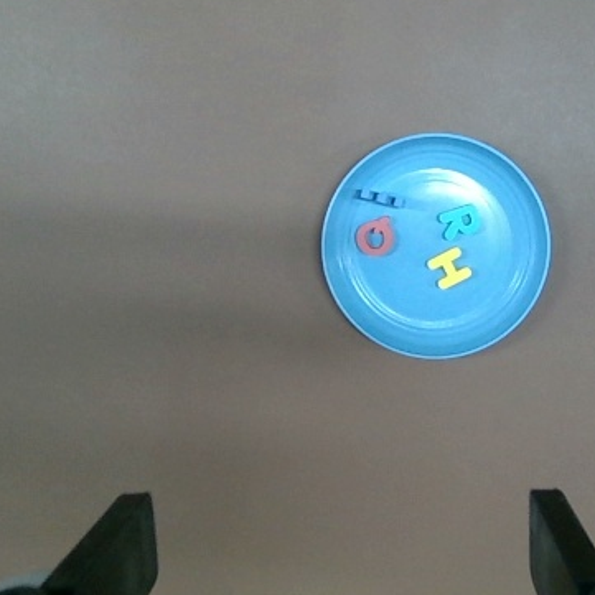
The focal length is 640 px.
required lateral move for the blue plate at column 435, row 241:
Right
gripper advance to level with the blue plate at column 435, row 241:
16.2 in
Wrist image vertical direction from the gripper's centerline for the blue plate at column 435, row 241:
Up
